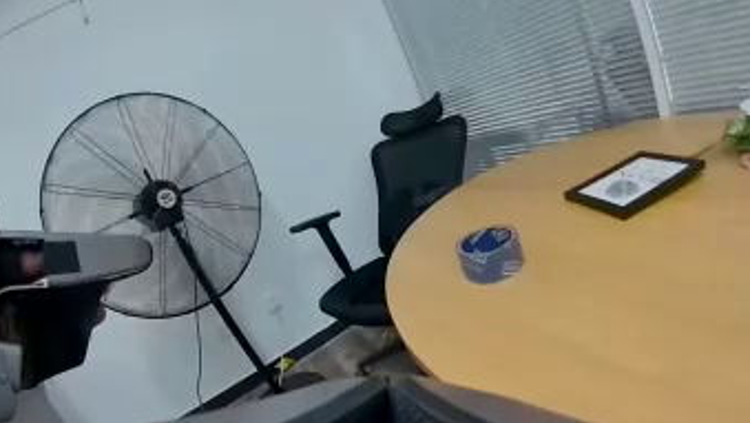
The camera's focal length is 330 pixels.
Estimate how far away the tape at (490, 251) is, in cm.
44.9
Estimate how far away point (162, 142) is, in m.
1.009
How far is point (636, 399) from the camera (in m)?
0.200
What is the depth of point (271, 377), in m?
1.280
